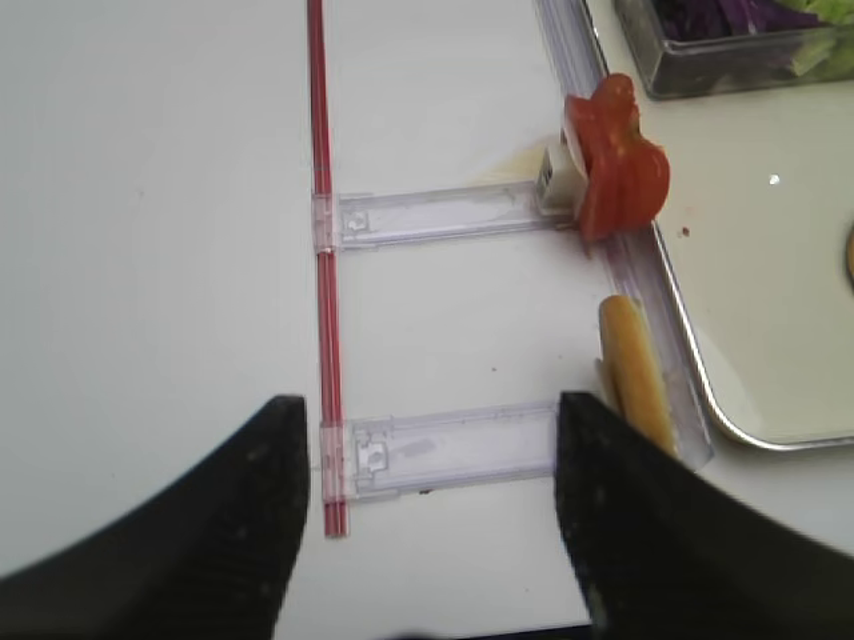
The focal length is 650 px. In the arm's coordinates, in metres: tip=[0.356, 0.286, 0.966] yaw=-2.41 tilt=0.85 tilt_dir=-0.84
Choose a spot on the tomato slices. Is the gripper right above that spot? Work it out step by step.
Tomato slices: pixel (615, 176)
Where the gripper would land: (429, 552)
Error right in the picture ≈ 0.096 m
Error up in the picture ≈ 0.169 m
Picture right, in the arm's axes = (cos(yaw), sin(yaw)) = (cos(-2.41), sin(-2.41)) = (-0.744, -0.668)
Picture up, in the arm's axes = (-sin(yaw), cos(yaw)) = (0.668, -0.744)
Move = error right · picture right + error up · picture up = 0.096 · (-0.744, -0.668) + 0.169 · (0.668, -0.744) = (0.041, -0.190) m
Target = tip + move = (0.356, 0.286) + (0.041, -0.190) = (0.397, 0.096) m
Distance to move = √(0.041² + (-0.190)²) = 0.194 m
Lined up (within 0.02 m)? 0.194 ≥ 0.02, so no
